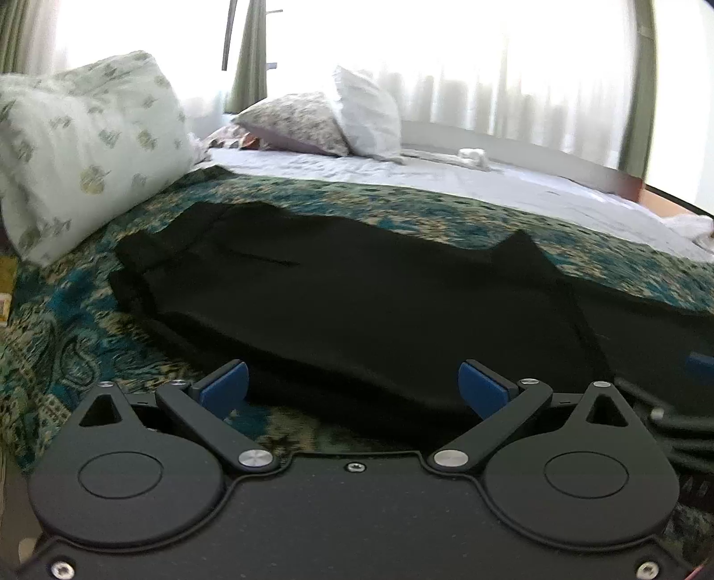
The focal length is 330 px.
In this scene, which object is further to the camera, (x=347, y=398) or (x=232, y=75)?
(x=232, y=75)

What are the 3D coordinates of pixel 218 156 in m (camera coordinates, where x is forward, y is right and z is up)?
(0.997, -0.457, 0.420)

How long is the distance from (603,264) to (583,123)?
1.540 m

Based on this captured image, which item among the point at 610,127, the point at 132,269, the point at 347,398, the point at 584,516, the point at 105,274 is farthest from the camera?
the point at 610,127

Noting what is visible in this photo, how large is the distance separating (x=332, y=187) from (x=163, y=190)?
0.327 meters

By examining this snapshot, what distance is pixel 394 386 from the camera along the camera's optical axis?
6.25 inches

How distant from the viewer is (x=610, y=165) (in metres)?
1.393

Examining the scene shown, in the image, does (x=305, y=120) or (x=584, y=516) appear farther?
(x=305, y=120)

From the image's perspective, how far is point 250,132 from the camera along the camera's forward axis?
106.4 centimetres

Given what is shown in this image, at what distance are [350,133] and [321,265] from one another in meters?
0.906

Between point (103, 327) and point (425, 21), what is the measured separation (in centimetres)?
184.3

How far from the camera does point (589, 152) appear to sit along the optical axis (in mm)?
1409

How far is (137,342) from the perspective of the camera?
0.626 feet

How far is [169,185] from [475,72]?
1.549 meters

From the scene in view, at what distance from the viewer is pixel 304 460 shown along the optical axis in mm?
61

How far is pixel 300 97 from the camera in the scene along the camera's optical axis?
1.075 m

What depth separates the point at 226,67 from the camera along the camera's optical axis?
1.420 meters

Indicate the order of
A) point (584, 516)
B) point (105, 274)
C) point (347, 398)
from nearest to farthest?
point (584, 516)
point (347, 398)
point (105, 274)

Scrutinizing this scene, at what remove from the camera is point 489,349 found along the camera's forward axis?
211 mm

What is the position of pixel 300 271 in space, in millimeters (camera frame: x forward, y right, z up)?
(254, -42, 8)

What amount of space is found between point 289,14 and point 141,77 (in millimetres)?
1407

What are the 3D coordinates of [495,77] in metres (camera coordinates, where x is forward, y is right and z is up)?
(1.364, 0.717, 1.043)

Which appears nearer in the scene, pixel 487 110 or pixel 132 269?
pixel 132 269
